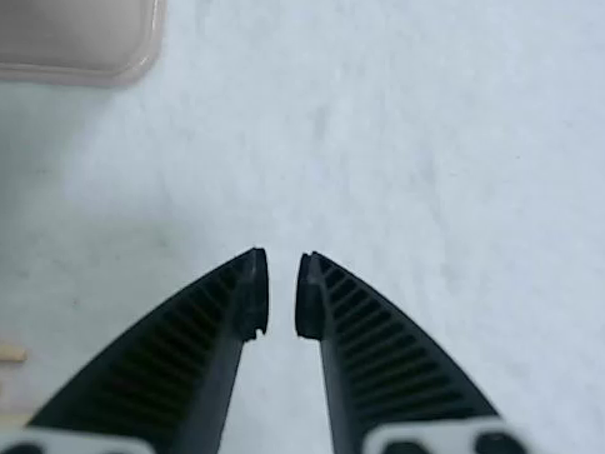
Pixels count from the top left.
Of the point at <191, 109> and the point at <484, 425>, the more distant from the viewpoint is the point at <191, 109>.
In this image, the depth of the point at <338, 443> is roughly 9.7 cm.
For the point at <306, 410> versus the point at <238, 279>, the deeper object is the point at <306, 410>.
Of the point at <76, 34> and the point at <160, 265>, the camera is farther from the point at <160, 265>.
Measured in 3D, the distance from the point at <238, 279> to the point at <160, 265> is 7.5 cm.
